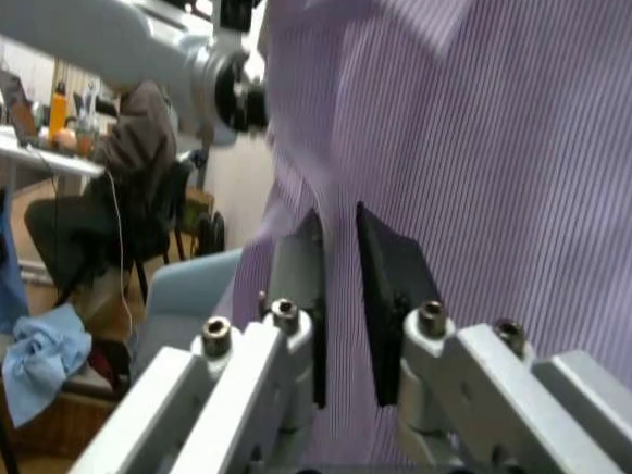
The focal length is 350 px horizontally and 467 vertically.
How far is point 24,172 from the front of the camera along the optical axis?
4.137 feet

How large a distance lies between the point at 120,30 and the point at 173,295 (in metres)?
0.877

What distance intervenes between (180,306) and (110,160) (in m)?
0.651

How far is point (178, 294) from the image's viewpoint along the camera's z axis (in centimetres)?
114.1

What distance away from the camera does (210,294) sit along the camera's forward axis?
1.169 m

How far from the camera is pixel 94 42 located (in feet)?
1.146

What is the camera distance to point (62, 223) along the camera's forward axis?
4.676 ft

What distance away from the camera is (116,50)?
362mm

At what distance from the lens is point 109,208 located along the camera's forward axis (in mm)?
1513

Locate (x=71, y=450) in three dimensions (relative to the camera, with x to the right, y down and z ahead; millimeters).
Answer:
(-749, 490, 1054)

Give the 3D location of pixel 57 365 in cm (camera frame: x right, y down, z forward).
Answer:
(-71.6, 26.7, 95.3)

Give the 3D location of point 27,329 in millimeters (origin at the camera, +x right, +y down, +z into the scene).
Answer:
(-837, 202, 997)

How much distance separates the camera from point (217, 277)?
1179 mm

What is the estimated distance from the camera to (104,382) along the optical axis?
106.9 centimetres
